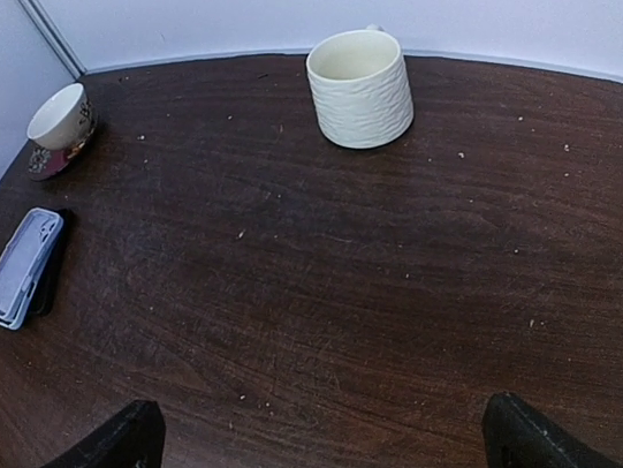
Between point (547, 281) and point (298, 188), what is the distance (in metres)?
0.24

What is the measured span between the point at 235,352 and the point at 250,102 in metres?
0.31

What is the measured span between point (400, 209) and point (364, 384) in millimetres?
153

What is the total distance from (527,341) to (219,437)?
245mm

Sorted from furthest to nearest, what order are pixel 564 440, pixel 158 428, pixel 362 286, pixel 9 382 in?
1. pixel 9 382
2. pixel 362 286
3. pixel 158 428
4. pixel 564 440

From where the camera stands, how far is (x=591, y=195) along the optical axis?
293mm

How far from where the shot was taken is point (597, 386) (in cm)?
21.7

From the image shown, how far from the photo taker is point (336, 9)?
454 millimetres

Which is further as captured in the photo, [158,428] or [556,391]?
[556,391]

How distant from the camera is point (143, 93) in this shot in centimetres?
56.4

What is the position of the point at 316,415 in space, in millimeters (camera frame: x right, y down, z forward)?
(3, 133, 266)

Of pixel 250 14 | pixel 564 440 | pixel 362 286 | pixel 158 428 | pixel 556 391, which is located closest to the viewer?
pixel 564 440

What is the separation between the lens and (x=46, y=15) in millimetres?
608

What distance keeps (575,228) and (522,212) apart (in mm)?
51

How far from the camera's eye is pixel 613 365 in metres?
0.22

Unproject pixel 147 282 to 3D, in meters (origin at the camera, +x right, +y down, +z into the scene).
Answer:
(-0.163, 0.050, 0.365)

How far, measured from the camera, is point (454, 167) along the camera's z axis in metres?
0.35

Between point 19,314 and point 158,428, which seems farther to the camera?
point 19,314

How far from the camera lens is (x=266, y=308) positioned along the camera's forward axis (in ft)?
1.05

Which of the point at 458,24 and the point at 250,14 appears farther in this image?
the point at 250,14

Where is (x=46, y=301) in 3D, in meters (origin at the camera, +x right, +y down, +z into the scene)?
(-0.307, 0.081, 0.378)

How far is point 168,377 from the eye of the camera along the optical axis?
30.8cm

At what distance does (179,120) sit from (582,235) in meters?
0.49
